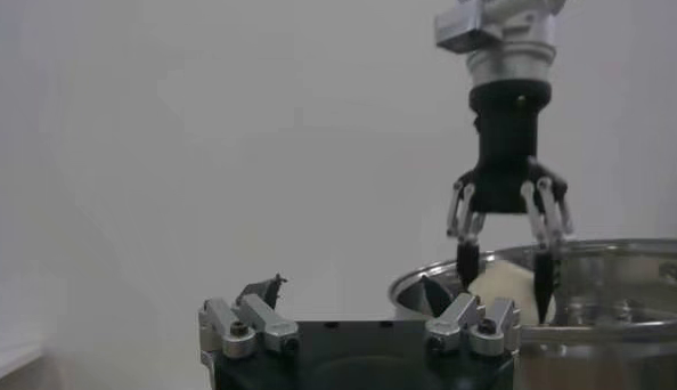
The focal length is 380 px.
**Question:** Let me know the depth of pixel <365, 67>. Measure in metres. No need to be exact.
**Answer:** 0.69 m

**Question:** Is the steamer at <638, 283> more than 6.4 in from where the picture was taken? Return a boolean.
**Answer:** True

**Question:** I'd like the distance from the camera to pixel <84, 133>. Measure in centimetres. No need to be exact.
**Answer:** 64 cm

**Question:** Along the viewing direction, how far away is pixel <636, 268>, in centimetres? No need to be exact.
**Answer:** 39 cm

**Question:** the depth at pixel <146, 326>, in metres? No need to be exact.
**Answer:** 0.66 m

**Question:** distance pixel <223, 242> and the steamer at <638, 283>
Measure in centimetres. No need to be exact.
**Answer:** 59 cm

